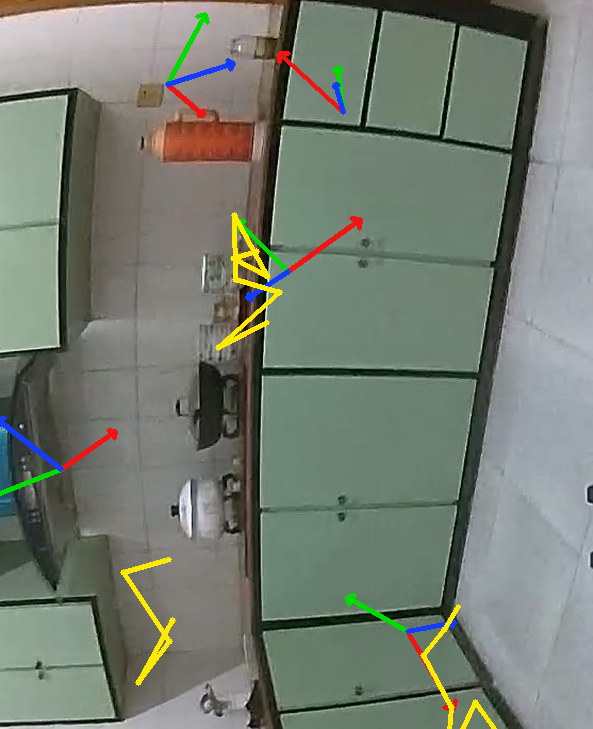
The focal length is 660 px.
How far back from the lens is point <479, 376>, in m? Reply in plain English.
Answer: Somewhere near 2.07 m.
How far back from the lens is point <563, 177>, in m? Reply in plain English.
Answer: About 1.66 m.
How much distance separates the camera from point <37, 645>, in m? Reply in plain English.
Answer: 2.21 m from the camera.
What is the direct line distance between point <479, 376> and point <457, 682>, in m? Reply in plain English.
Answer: Approximately 1.02 m.
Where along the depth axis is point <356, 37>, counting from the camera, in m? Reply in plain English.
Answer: 1.70 m from the camera.
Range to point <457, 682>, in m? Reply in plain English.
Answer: Its depth is about 1.91 m.
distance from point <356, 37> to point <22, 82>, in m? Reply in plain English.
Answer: My estimate is 1.21 m.
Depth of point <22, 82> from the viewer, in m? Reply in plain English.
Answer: I'd estimate 2.09 m.
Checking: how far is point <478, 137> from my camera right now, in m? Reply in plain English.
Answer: 1.83 m, roughly.
